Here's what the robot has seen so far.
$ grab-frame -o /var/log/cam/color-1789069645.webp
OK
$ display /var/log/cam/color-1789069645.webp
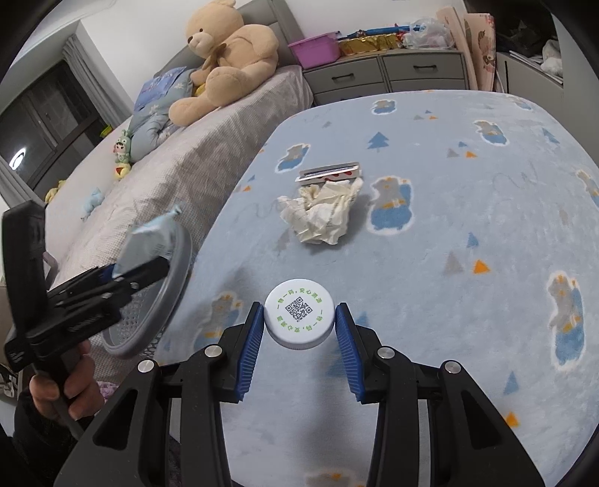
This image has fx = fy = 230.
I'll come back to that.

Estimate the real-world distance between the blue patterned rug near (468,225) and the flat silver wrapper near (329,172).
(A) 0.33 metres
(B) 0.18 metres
B
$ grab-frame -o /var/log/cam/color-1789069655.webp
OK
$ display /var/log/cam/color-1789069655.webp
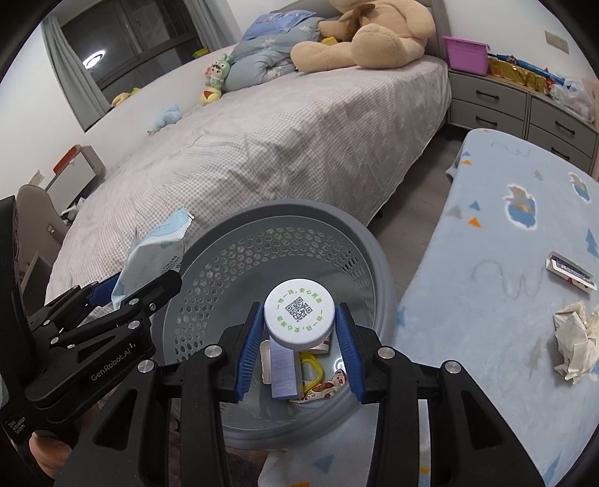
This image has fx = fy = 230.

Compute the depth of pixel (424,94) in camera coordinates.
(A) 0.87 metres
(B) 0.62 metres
B
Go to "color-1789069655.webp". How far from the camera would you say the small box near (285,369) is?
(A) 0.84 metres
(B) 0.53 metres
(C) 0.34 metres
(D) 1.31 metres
C
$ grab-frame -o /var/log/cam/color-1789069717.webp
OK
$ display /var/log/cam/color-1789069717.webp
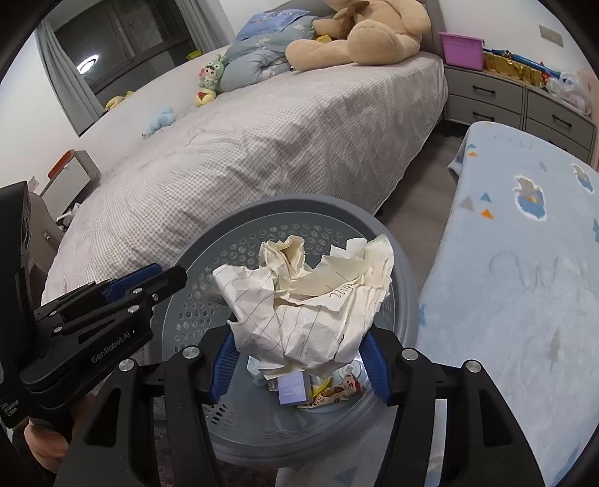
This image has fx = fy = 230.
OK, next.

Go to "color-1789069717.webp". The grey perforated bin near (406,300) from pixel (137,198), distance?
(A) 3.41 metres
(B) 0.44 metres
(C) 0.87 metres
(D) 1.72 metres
B
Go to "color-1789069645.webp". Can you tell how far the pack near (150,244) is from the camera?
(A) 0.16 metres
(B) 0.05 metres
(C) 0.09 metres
A
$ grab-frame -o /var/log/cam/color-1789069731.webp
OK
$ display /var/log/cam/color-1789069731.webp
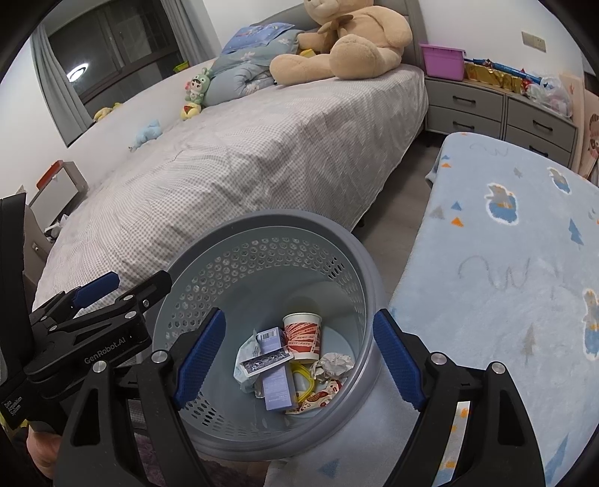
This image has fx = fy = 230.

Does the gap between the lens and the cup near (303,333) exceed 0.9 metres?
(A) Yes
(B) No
B
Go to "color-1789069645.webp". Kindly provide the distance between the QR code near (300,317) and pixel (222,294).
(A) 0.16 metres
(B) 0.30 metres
A
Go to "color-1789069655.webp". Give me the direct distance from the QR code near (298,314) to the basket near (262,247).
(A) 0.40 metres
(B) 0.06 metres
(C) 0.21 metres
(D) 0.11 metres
C
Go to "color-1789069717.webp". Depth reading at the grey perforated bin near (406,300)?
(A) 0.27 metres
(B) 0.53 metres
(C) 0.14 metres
C
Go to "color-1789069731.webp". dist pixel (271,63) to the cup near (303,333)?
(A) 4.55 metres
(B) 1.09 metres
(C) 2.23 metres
B
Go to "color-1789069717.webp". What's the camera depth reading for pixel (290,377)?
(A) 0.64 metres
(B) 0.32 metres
B
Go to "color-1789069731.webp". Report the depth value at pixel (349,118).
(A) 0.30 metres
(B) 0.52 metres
B
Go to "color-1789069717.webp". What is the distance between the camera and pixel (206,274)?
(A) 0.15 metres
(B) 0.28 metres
B
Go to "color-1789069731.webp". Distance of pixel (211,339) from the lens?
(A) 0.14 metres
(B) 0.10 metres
B
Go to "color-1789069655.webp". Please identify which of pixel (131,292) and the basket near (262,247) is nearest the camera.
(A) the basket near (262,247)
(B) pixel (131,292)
B
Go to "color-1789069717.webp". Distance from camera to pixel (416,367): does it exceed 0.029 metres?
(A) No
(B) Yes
B
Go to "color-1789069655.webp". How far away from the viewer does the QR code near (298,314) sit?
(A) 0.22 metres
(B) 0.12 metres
B
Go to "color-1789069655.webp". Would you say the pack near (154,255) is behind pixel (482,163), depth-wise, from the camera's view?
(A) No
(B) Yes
A
